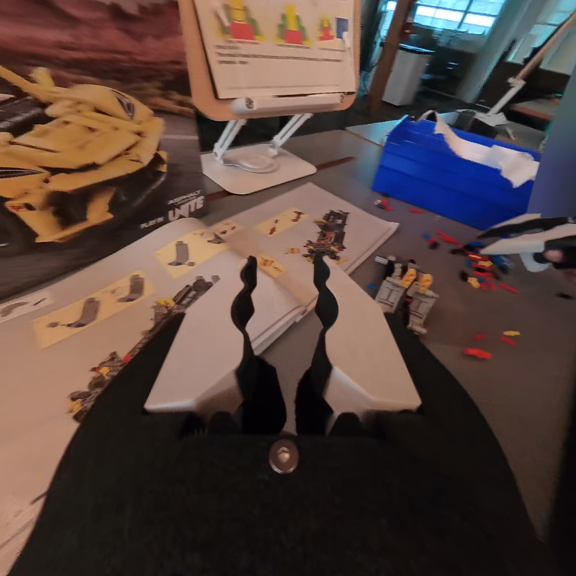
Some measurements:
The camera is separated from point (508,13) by 443 centimetres.
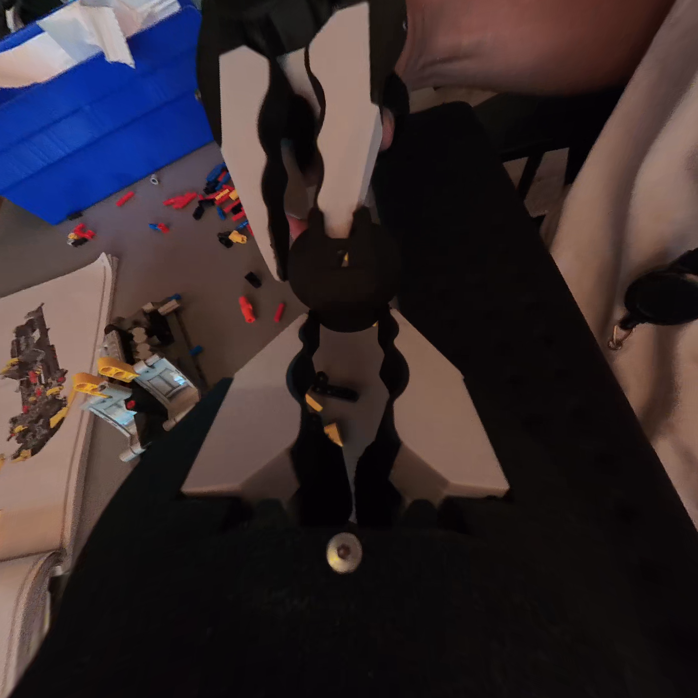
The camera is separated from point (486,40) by 19 centimetres.
